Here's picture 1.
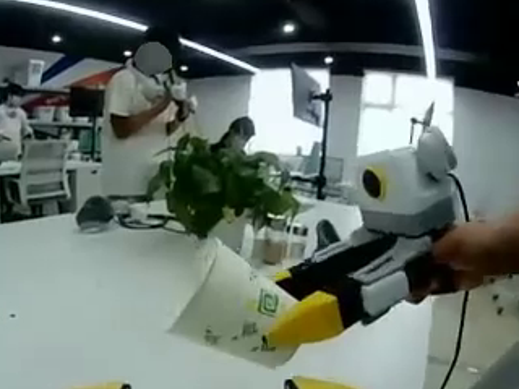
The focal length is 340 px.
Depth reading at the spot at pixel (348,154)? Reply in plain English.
In camera coordinates, the spot at pixel (348,154) has a depth of 18.3 feet.
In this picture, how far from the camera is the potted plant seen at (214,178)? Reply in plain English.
The distance between the lens and the potted plant seen at (214,178) is 2.6 feet.
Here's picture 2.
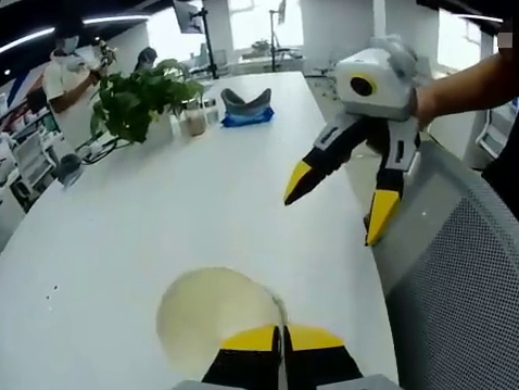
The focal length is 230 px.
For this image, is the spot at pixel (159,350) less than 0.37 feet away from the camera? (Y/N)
N
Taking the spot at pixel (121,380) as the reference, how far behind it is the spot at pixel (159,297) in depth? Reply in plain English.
In this image, the spot at pixel (159,297) is behind the spot at pixel (121,380) by roughly 0.3 feet.
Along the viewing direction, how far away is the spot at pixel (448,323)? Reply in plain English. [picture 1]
The picture puts the spot at pixel (448,323) at a depth of 7.4 feet.
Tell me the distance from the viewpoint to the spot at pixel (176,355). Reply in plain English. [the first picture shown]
Along the camera's viewing axis, the spot at pixel (176,355) is 1.4 feet out.
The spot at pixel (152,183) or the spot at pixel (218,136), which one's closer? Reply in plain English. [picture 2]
Of the spot at pixel (218,136) and the spot at pixel (152,183), nearest the camera position is the spot at pixel (152,183).
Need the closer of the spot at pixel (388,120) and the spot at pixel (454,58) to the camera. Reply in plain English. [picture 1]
Out of the spot at pixel (388,120) and the spot at pixel (454,58), closest to the camera is the spot at pixel (454,58).
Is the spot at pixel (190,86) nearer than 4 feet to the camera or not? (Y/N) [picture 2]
Y
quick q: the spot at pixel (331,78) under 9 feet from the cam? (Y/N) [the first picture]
N
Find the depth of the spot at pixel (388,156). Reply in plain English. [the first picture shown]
The spot at pixel (388,156) is at a depth of 0.8 feet.
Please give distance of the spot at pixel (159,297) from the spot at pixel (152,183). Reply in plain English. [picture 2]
The spot at pixel (152,183) lies at a distance from the spot at pixel (159,297) of about 1.1 feet.
